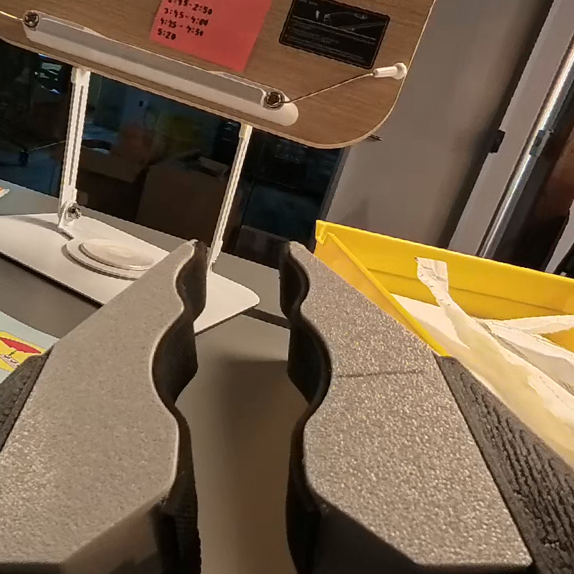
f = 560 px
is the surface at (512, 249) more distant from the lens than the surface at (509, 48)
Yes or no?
no

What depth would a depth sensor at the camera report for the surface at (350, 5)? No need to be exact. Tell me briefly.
40 centimeters or so.

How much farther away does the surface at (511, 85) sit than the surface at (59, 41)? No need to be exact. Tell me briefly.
Close to 358 centimeters.

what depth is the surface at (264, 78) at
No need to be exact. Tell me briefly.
40 centimeters or so.

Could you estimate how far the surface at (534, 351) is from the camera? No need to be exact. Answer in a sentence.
It's roughly 30 centimeters from the lens.

